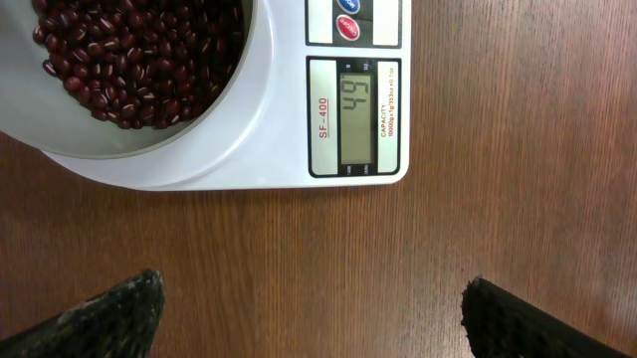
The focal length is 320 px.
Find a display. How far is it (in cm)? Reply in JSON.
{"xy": [356, 145], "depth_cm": 19.2}
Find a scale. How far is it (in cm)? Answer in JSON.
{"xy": [304, 128], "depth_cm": 18.5}
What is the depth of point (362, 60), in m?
0.186
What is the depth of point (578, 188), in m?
0.223
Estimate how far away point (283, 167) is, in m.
0.186
